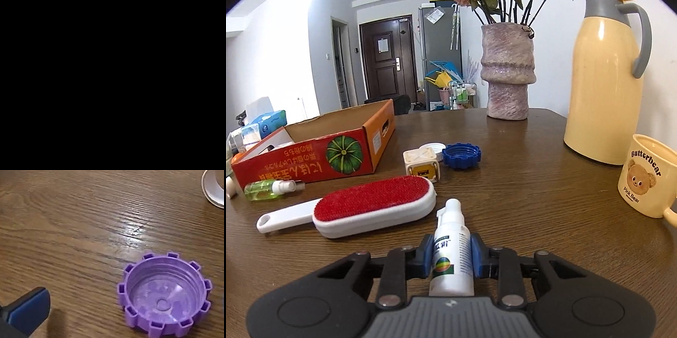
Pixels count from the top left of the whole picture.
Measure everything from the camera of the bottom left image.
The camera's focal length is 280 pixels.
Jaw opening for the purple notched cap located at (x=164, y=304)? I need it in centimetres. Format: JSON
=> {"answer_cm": 5.1}
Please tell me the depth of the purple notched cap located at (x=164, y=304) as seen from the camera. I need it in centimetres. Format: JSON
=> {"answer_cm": 15.4}
